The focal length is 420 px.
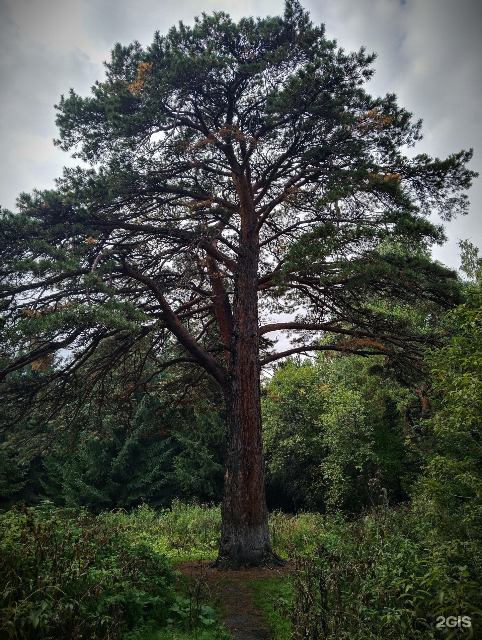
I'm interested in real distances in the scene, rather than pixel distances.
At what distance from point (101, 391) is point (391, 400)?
50.8ft

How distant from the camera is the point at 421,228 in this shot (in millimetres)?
6715

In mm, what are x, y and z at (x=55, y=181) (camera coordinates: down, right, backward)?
(-2427, -3241, -7277)

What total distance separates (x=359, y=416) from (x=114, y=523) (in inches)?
472

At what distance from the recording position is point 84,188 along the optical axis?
6910 mm

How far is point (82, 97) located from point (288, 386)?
16952 mm

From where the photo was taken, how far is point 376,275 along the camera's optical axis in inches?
275

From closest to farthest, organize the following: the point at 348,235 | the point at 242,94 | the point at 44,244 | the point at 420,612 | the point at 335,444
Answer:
the point at 420,612, the point at 44,244, the point at 348,235, the point at 242,94, the point at 335,444

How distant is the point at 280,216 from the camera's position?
34.8ft

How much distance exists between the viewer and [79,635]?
2889mm

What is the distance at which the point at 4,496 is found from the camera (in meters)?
19.4

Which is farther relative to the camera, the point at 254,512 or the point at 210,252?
the point at 210,252

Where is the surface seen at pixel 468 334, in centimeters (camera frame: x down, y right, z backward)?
(17, 271, -496)

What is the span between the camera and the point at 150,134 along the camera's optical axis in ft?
25.0

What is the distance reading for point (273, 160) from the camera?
9344mm

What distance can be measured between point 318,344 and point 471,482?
17.8 ft

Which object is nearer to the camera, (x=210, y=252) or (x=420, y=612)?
(x=420, y=612)

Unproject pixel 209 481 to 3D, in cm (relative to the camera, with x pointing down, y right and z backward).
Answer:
(863, -171, -2228)

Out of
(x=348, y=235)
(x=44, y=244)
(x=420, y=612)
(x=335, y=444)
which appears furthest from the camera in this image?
(x=335, y=444)

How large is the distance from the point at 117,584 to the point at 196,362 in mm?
5724

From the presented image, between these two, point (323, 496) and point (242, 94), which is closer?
point (242, 94)

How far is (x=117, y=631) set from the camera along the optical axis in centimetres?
343

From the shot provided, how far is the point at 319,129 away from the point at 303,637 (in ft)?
25.4
